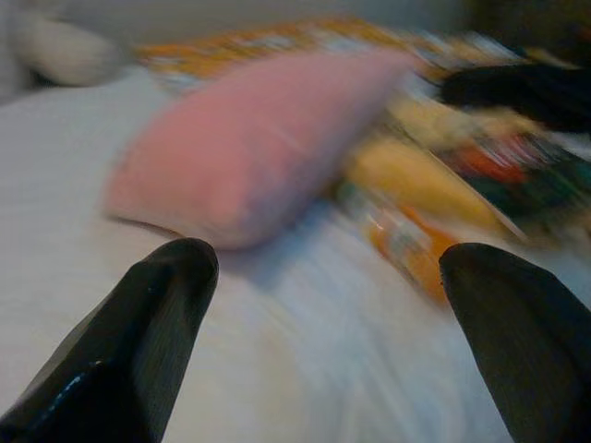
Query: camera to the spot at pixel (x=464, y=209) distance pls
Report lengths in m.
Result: Approx. 0.411 m.
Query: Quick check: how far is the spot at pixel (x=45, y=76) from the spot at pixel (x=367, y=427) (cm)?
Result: Approx. 109.3 cm.
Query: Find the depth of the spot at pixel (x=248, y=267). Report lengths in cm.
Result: Approx. 38.1 cm.
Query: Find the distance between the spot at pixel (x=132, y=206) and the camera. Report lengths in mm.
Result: Approx. 419 mm.
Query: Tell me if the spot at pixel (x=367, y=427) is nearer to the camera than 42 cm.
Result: Yes.
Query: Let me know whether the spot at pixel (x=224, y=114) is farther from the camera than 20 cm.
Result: Yes.
